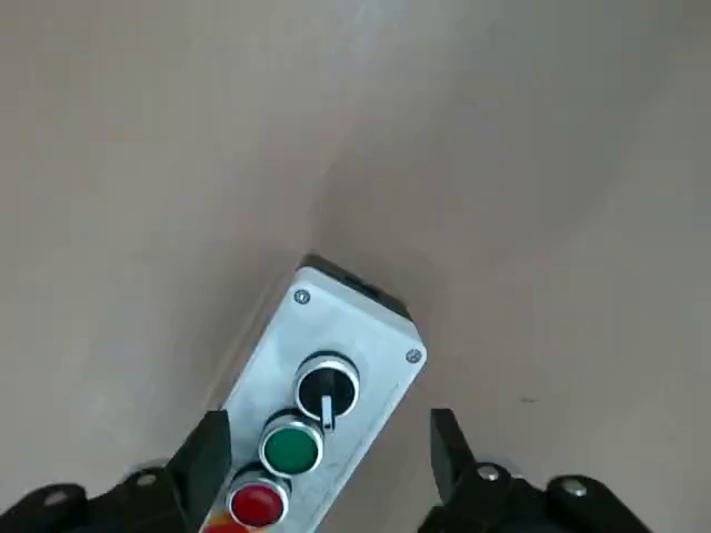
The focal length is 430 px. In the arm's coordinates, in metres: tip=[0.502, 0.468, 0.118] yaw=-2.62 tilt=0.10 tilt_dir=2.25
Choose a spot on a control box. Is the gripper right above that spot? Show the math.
Control box: pixel (339, 354)
Going straight down, the gripper lands at: (336, 380)
Error right in the image: about 0.001 m
Error up in the image: about 0.008 m
Image right, in the arm's axes = (cos(yaw), sin(yaw)) = (cos(-2.62), sin(-2.62)) = (-0.867, -0.498)
Image up, in the arm's axes = (-sin(yaw), cos(yaw)) = (0.498, -0.867)
Move = error right * image right + error up * image up = 0.001 * (-0.867, -0.498) + 0.008 * (0.498, -0.867) = (0.003, -0.007) m
Target = tip + move = (0.502, 0.468) + (0.003, -0.007) = (0.505, 0.461) m
Distance to move = sqrt(0.003^2 + (-0.007)^2) = 0.008 m
Lined up (within 0.02 m)? 0.008 < 0.02, so yes
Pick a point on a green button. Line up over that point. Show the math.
Green button: pixel (290, 446)
Going straight down, the gripper lands at: (336, 380)
Error right in the image: about -0.021 m
Error up in the image: about -0.031 m
Image right, in the arm's axes = (cos(yaw), sin(yaw)) = (cos(-2.62), sin(-2.62)) = (-0.867, -0.498)
Image up, in the arm's axes = (-sin(yaw), cos(yaw)) = (0.498, -0.867)
Move = error right * image right + error up * image up = -0.021 * (-0.867, -0.498) + (-0.031) * (0.498, -0.867) = (0.003, 0.037) m
Target = tip + move = (0.502, 0.468) + (0.003, 0.037) = (0.505, 0.505) m
Distance to move = sqrt(0.003^2 + 0.037^2) = 0.037 m
Lined up already (within 0.02 m)? 0.037 >= 0.02, so no
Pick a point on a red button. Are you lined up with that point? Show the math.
Red button: pixel (258, 505)
Going straight down, the gripper lands at: (336, 380)
Error right in the image: about -0.036 m
Error up in the image: about -0.061 m
Image right, in the arm's axes = (cos(yaw), sin(yaw)) = (cos(-2.62), sin(-2.62)) = (-0.867, -0.498)
Image up, in the arm's axes = (-sin(yaw), cos(yaw)) = (0.498, -0.867)
Move = error right * image right + error up * image up = -0.036 * (-0.867, -0.498) + (-0.061) * (0.498, -0.867) = (0.001, 0.071) m
Target = tip + move = (0.502, 0.468) + (0.001, 0.071) = (0.503, 0.539) m
Distance to move = sqrt(0.001^2 + 0.071^2) = 0.071 m
Lined up (within 0.02 m)? 0.071 >= 0.02, so no
